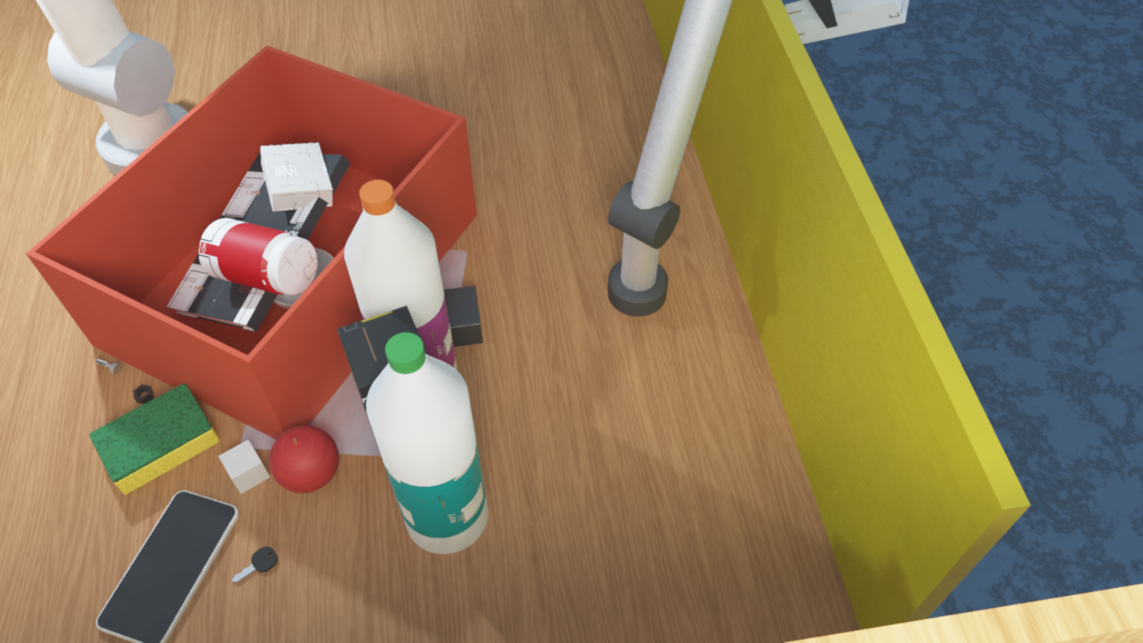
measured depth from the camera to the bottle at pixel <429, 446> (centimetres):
78.0
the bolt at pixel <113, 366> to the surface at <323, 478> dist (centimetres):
32.0
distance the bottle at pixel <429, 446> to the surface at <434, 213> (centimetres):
42.7
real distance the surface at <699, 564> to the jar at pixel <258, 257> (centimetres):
57.1
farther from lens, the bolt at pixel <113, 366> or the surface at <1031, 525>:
surface at <1031, 525>
